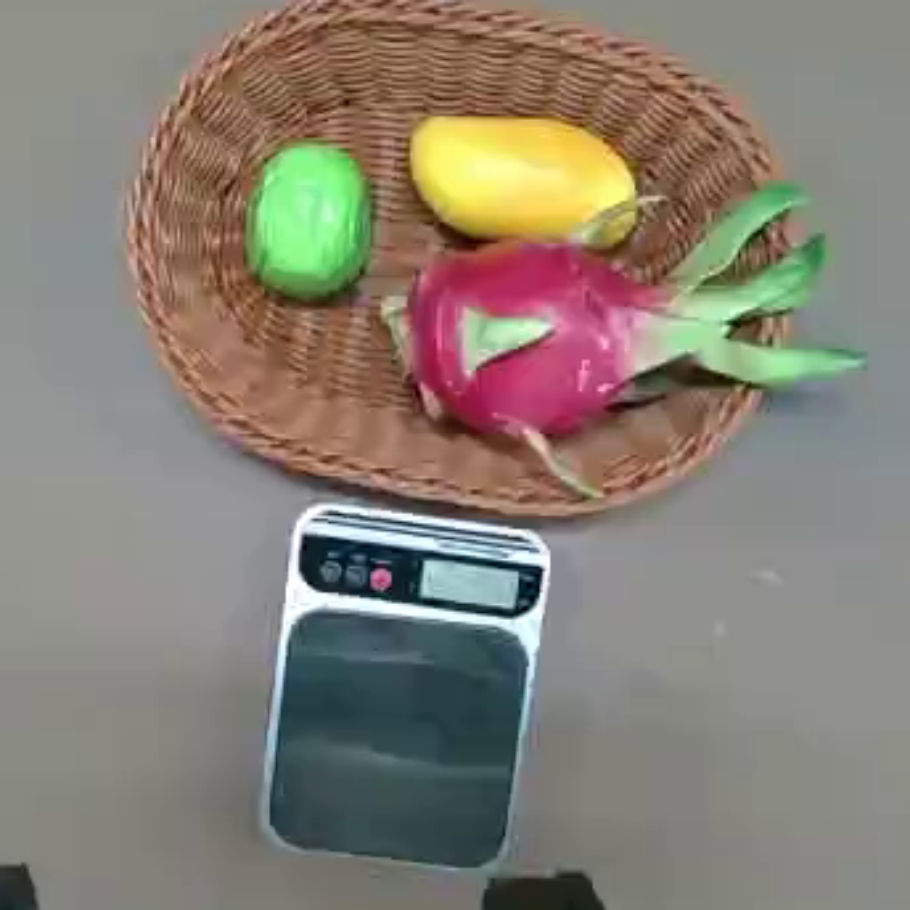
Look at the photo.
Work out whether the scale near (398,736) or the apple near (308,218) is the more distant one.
The scale

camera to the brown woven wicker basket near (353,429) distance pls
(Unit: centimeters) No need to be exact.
Roughly 57 centimeters

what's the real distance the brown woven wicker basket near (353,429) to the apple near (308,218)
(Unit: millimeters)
Roughly 116 millimeters

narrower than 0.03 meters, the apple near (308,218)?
No

